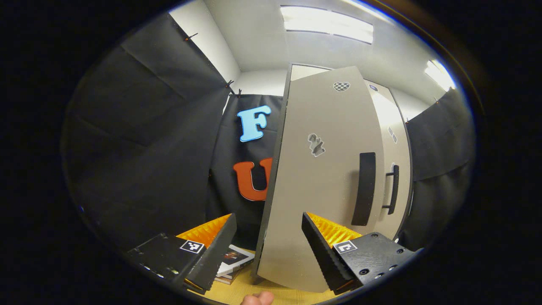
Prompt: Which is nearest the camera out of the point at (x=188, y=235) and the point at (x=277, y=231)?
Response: point at (x=188, y=235)

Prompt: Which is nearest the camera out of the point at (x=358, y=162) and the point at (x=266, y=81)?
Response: point at (x=358, y=162)

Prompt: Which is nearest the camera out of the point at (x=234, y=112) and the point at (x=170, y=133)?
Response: point at (x=170, y=133)

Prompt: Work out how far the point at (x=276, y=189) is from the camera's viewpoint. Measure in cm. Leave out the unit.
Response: 33

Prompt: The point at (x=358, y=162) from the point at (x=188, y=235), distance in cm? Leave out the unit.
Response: 30

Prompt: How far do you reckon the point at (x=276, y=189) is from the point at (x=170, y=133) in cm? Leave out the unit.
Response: 60

